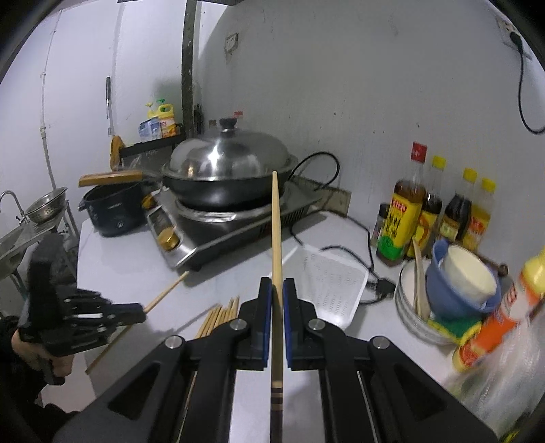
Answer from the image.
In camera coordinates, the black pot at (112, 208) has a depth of 438 mm.
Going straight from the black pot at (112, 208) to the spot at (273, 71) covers 660 mm.
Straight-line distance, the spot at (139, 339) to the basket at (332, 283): 315 mm.
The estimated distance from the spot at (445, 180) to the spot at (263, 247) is 452 mm.
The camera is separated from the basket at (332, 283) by 271 mm.
